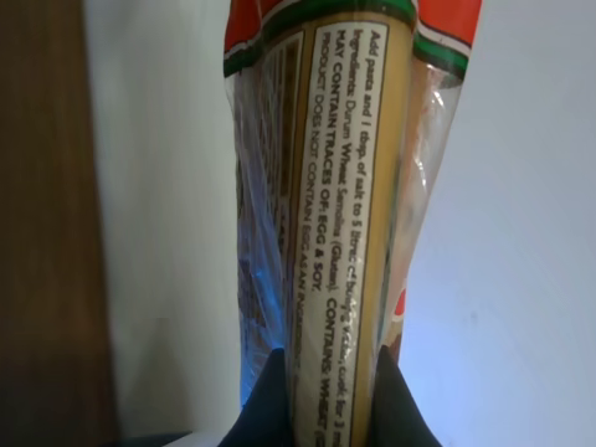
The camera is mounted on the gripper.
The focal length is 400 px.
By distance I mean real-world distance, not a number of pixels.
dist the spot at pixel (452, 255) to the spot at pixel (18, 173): 25.3 cm
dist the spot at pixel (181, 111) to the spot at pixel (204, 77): 2.8 cm
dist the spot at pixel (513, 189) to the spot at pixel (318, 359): 22.2 cm
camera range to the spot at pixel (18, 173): 23.7 cm
